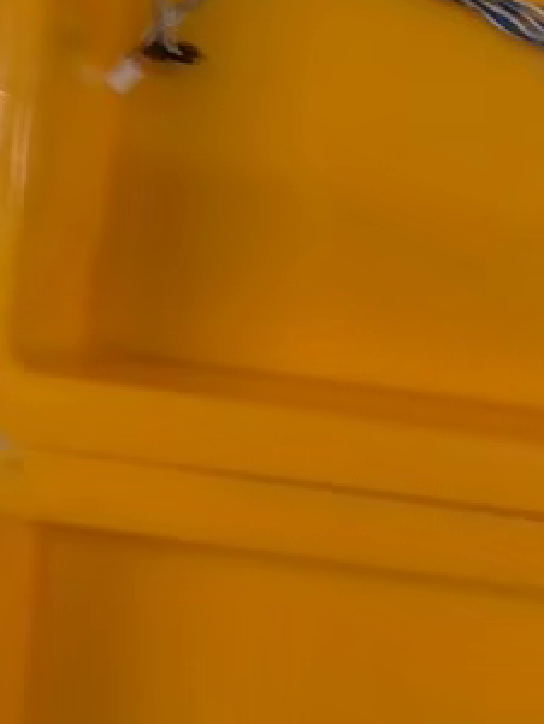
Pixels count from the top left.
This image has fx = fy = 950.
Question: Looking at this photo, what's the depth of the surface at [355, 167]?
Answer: 261 millimeters

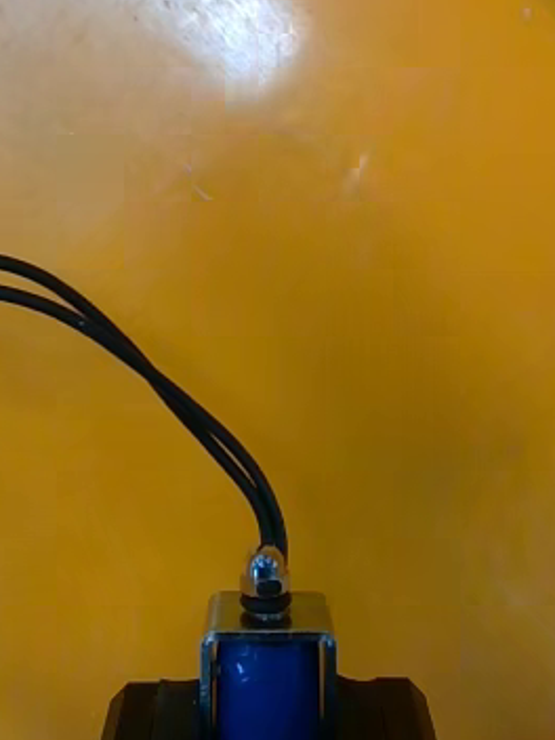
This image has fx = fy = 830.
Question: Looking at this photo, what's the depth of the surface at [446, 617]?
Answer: 146 millimeters

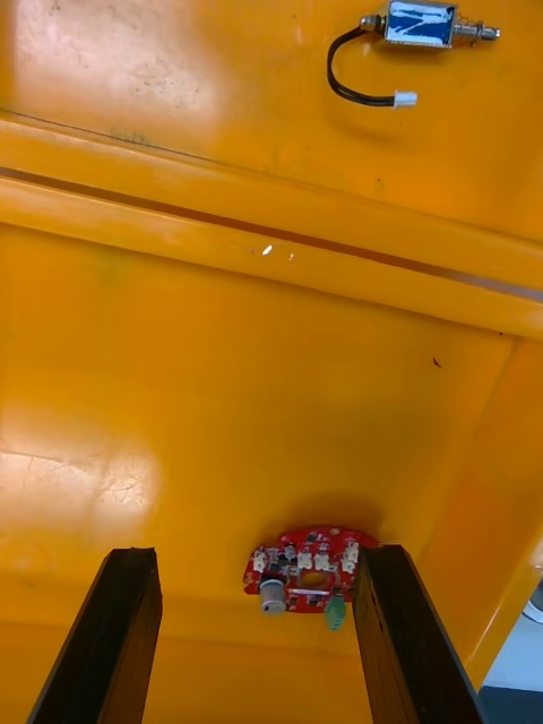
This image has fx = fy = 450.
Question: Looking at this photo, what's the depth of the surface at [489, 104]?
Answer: 206 millimeters

